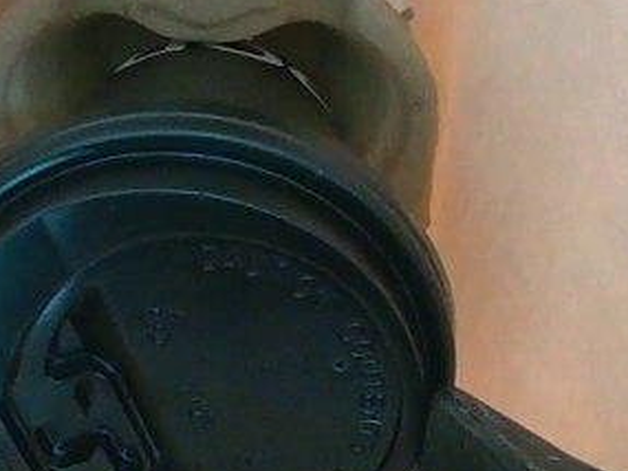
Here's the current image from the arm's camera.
Q: How far is the spot at pixel (102, 122) from where the picture was taken?
A: 13.1 centimetres
Q: How far is the spot at pixel (73, 190) from where the picture was taken?
A: 12.7 centimetres
Q: How far is the spot at pixel (490, 454) from where the picture was taken?
A: 11.4 centimetres
Q: How far is the spot at pixel (65, 254) from where the picture was taken?
A: 12.9 centimetres
Q: How far is the spot at pixel (272, 227) from where the picture was taken?
A: 12.9 centimetres
Q: How far is the spot at pixel (14, 285) from where the picture was taken?
A: 12.9 centimetres
Q: i need the depth for the spot at pixel (71, 258)
A: 12.9 centimetres
Q: What's the as-the-crow-flies distance from the spot at pixel (272, 227) to the spot at pixel (490, 454)?
A: 4.1 centimetres
